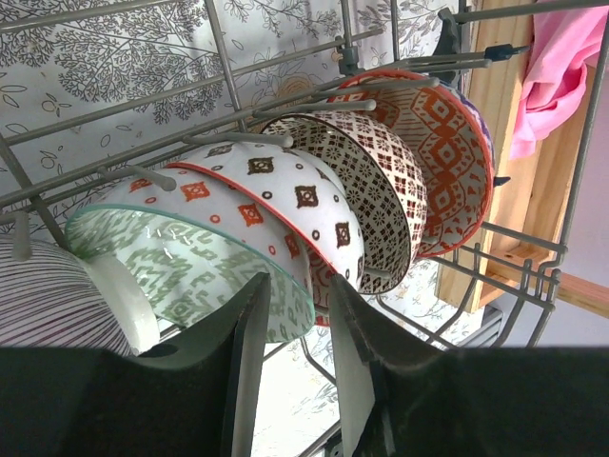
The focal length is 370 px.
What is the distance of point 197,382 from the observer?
5.2cm

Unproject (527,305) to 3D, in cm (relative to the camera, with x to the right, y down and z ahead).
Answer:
(38.1, 12.4, 63.2)

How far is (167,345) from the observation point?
78mm

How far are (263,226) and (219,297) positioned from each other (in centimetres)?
10.4

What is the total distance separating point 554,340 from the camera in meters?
0.606

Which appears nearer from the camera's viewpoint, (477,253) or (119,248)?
(119,248)

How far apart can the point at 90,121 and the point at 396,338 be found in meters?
0.197

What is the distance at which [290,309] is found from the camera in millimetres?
195

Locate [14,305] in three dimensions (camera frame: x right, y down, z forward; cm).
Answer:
(-9.0, 2.2, 11.2)

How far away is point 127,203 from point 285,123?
9.2cm

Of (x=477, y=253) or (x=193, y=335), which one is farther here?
(x=477, y=253)

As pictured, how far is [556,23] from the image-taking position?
30.5 cm

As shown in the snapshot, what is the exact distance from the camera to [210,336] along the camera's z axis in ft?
0.277

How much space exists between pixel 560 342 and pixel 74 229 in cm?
70.3

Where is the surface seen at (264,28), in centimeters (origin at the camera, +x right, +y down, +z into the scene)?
(-2.8, -13.4, 23.8)

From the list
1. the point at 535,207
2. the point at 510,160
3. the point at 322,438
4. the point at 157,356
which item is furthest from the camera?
the point at 535,207

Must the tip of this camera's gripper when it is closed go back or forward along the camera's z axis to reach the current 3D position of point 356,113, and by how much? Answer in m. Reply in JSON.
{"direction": "forward", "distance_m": 0.039}

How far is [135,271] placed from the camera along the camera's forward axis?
20.6 cm

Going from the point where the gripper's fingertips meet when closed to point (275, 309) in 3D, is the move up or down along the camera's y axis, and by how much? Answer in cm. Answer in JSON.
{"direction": "down", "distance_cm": 2.4}

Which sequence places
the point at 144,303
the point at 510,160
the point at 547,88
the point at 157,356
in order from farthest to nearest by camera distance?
the point at 510,160 → the point at 547,88 → the point at 144,303 → the point at 157,356

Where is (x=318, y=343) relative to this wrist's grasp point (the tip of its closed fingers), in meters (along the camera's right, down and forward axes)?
(0.015, 0.092, 0.223)

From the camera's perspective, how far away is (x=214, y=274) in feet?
0.745

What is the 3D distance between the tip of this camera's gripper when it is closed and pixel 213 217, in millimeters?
42

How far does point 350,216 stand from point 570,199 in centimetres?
16.0

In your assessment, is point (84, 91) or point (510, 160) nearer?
point (84, 91)

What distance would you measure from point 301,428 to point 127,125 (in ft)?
1.139

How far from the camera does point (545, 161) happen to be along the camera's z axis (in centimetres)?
53.5
